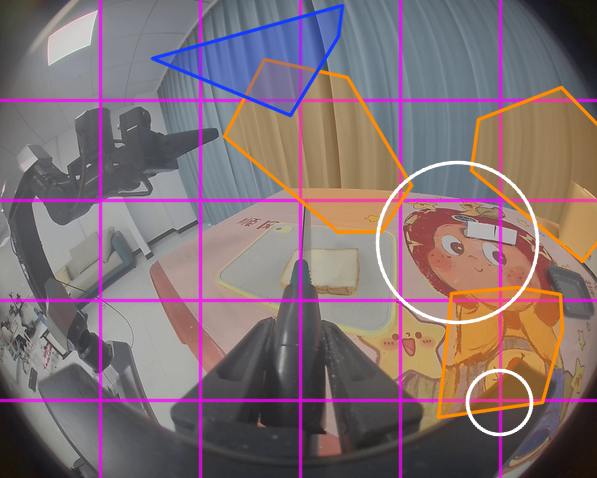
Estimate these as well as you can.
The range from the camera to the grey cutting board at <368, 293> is 17 centimeters.
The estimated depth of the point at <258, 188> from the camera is 153 centimeters.
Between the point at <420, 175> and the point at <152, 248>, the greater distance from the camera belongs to the point at <152, 248>.
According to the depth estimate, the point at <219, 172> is 176 centimeters from the camera.
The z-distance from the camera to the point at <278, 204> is 52 centimeters.
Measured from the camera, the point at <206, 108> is 133 centimeters away.
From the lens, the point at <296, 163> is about 117 centimeters away.
